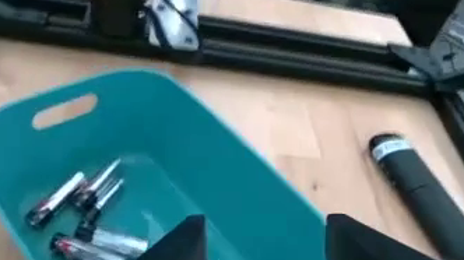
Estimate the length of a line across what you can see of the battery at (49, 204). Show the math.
Real size ≈ 5.0 cm
Endpoints: (29, 225), (81, 174)
Apparent size = √((81 - 29)² + (225 - 174)²) = 73 px
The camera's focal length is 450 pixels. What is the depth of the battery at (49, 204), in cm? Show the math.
Distance from the camera = focal length · real size / apparent size = 450 · 5.0 / 73 = 30.8 cm
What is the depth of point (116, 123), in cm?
33.6
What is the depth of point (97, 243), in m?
0.298
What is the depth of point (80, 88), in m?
0.300
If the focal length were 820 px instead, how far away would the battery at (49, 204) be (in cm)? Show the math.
Distance from the camera = focal length · real size / apparent size = 820 · 5.0 / 73 = 56.2 cm
